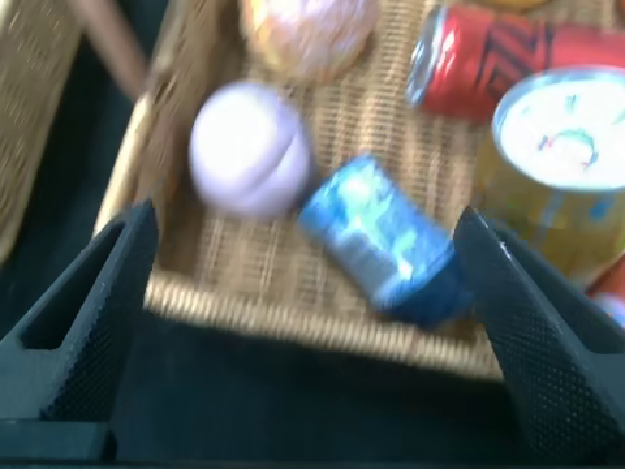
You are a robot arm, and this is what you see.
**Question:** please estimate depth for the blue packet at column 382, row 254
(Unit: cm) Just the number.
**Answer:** 18.5

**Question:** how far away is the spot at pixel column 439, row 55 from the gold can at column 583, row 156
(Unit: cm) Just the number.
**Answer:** 9.3

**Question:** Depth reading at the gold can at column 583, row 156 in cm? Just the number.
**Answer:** 15.7

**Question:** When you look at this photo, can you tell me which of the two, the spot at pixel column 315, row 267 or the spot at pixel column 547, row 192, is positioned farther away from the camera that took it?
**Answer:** spot at pixel column 315, row 267

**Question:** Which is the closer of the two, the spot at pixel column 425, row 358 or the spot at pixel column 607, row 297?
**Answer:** spot at pixel column 425, row 358

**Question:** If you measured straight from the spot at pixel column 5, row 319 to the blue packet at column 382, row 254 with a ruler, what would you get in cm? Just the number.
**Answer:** 20.2

